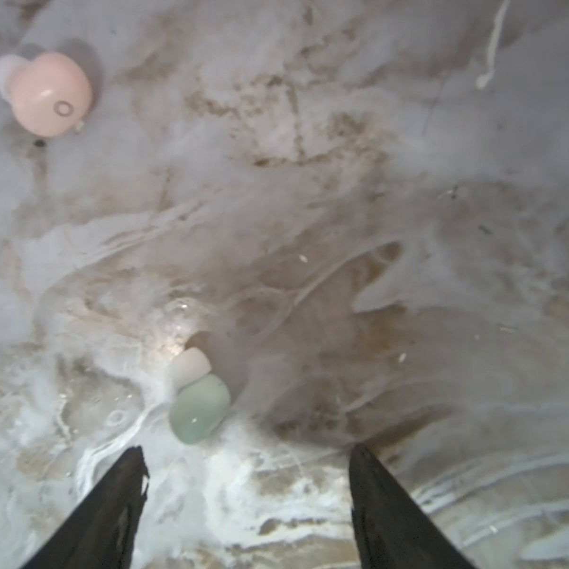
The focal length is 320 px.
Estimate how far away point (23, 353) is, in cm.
11.6
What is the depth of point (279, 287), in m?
0.096
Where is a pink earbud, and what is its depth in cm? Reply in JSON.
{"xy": [46, 89], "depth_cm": 8.2}
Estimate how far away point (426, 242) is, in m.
0.087
